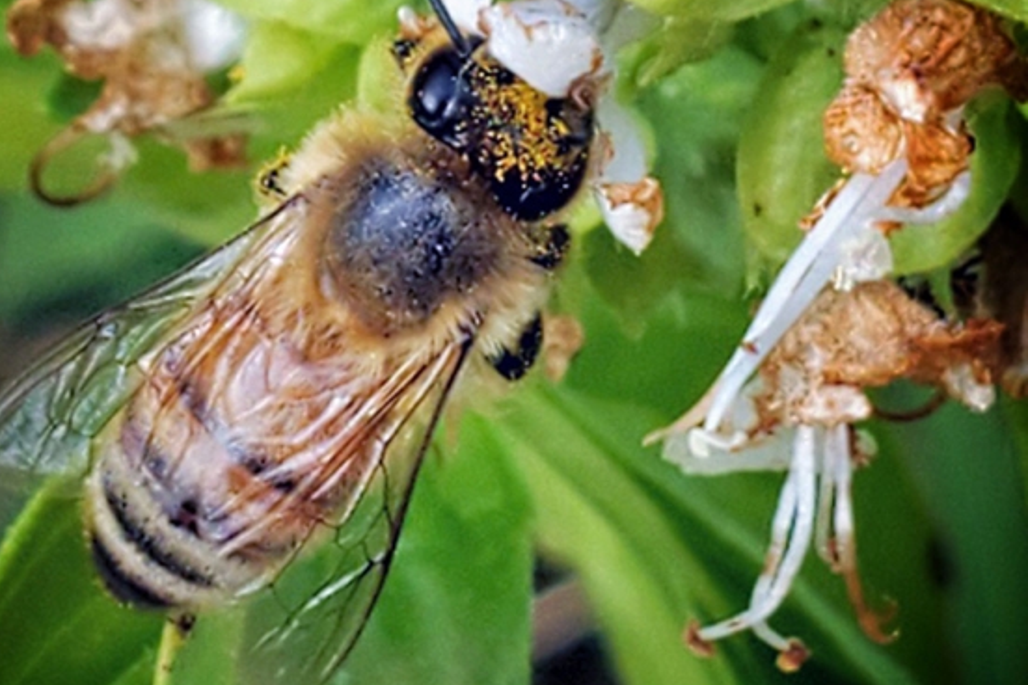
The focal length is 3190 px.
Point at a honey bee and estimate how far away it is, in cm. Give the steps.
Position in the image: (308, 356)
Edge pixels: (112, 590), (531, 88)
Size in pixels = √((531 - 112)² + (590 - 88)²) = 654 px
True size ≈ 1.3 cm
Depth = focal length · true size / size in pixels = 3190 · 1.3 / 654 = 6.3 cm
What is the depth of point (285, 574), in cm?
6.3
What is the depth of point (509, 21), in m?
0.058
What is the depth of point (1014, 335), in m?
0.061
